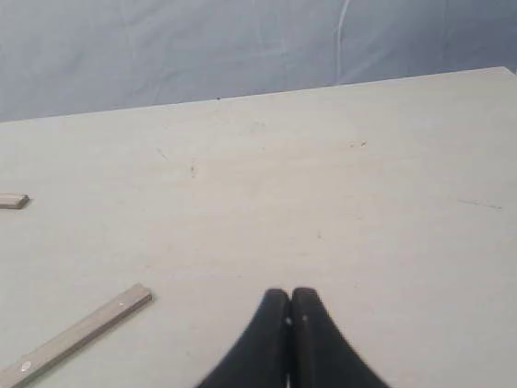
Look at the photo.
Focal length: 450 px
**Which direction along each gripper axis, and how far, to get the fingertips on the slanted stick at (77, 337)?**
151 mm to the left; 133 mm down; 173 mm forward

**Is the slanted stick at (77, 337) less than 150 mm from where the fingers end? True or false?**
False

